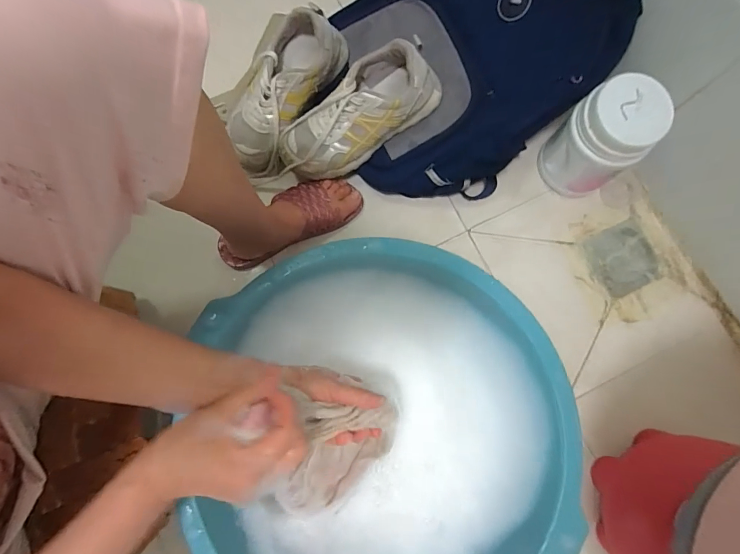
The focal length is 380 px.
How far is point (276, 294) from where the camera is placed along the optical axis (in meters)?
0.414

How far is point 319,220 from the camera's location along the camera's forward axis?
22.54 inches

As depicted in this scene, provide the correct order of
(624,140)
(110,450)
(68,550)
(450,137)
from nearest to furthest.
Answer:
(68,550) < (110,450) < (624,140) < (450,137)

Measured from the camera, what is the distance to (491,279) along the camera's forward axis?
400mm

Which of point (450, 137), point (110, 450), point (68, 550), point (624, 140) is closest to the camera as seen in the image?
point (68, 550)

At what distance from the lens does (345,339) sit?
434 mm

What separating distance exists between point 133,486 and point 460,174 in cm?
52.3

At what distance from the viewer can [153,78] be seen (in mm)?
220

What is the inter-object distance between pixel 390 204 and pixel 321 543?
47.1 cm

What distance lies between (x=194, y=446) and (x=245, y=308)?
0.159 m

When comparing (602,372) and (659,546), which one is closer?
(659,546)

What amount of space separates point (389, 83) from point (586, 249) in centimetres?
40.3

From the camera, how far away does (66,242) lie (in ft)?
0.834

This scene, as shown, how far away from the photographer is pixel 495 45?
58.5cm

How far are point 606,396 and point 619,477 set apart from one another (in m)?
0.123

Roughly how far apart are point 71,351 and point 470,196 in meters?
0.542

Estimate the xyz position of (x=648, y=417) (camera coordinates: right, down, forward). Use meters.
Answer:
(0.404, 0.204, 0.557)

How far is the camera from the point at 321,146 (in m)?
0.560

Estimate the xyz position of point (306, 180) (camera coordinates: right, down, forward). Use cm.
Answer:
(-9.9, -15.2, 60.1)

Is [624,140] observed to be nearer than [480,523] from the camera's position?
No

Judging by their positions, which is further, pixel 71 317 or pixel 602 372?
pixel 602 372

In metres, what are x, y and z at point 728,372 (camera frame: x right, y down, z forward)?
(0.530, 0.142, 0.568)

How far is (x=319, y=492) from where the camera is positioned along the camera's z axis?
16.99 inches
